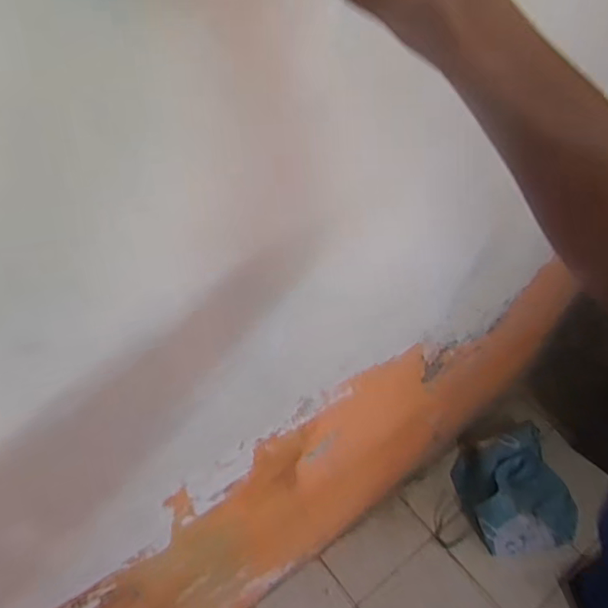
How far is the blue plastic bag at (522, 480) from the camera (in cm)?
169.6
